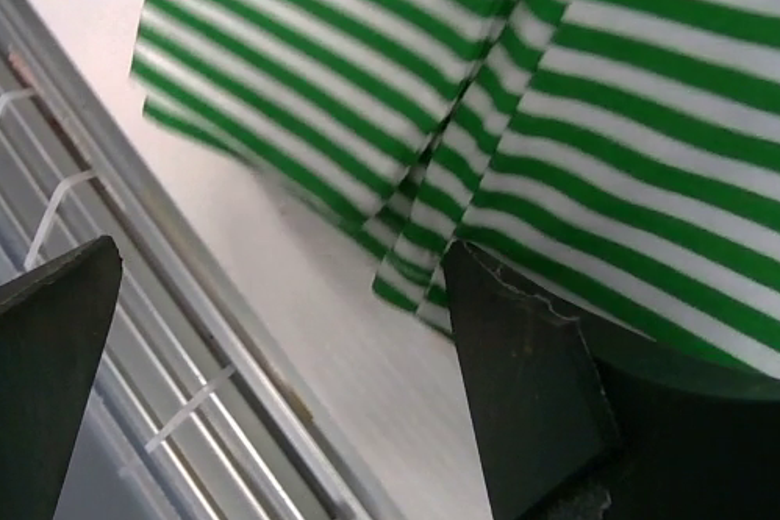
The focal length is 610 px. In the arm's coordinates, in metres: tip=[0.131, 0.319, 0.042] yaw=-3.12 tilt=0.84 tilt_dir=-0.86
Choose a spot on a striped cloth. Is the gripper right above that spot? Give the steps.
Striped cloth: pixel (505, 30)
Where the gripper would land: (340, 228)
Gap right in the image ≈ 0.045 m
Gap up in the image ≈ 0.055 m
Image right, in the arm's axes = (cos(yaw), sin(yaw)) = (cos(-3.12), sin(-3.12)) = (-1.000, -0.022)
Image up, in the arm's axes = (-sin(yaw), cos(yaw)) = (0.022, -1.000)
Move = gap right × image right + gap up × image up = 0.045 × (-1.000, -0.022) + 0.055 × (0.022, -1.000) = (-0.044, -0.056) m
New position = tip + move = (0.131, 0.319) + (-0.044, -0.056) = (0.087, 0.263) m
Distance to move = √((-0.044)² + (-0.056)²) = 0.071 m
Lined up (within 0.02 m)? 0.071 ≥ 0.02, so no
